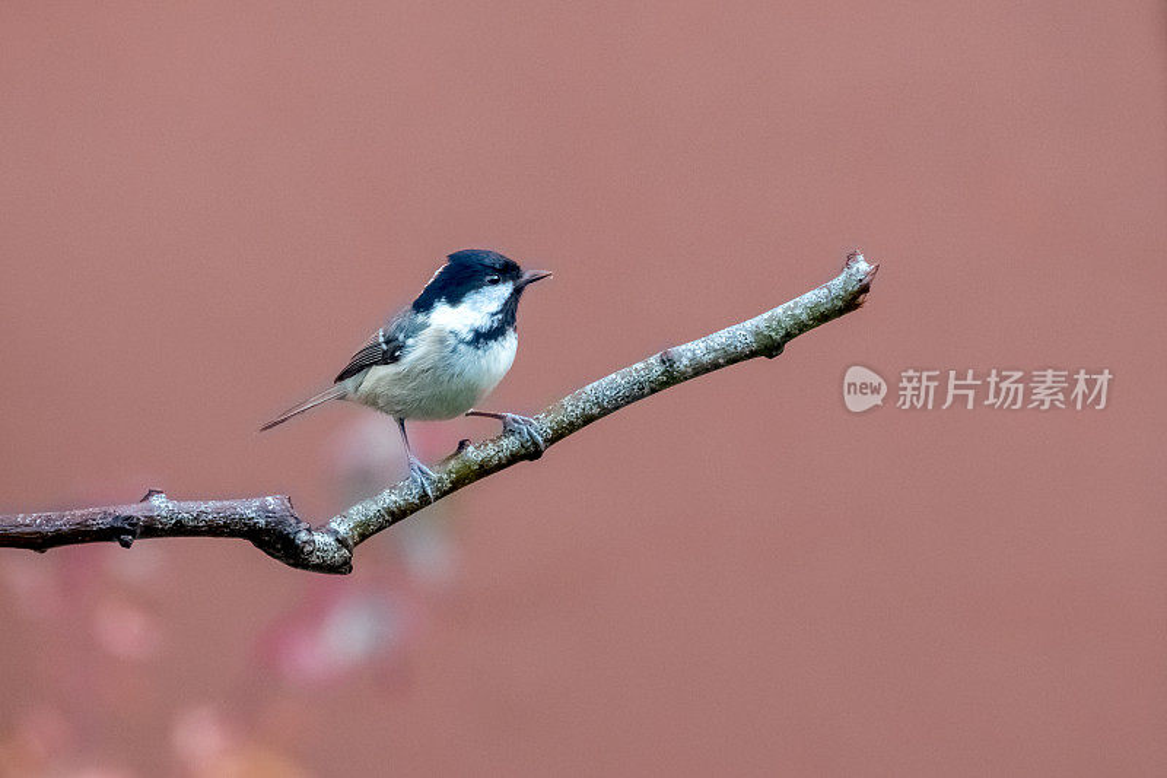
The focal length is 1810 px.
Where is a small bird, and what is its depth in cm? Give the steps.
Position in the image: (441, 351)
Endpoints: (260, 429), (546, 272)
Span in the image = √((546 - 260)² + (429 - 272)²) = 326 px
Physical span ≈ 7.5 cm
Distance from the camera = focal length × physical span / span in the image = 1810 × 7.5 / 326 = 41.6 cm
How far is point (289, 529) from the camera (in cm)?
33.8
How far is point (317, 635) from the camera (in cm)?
49.2
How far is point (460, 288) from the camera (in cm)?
41.7
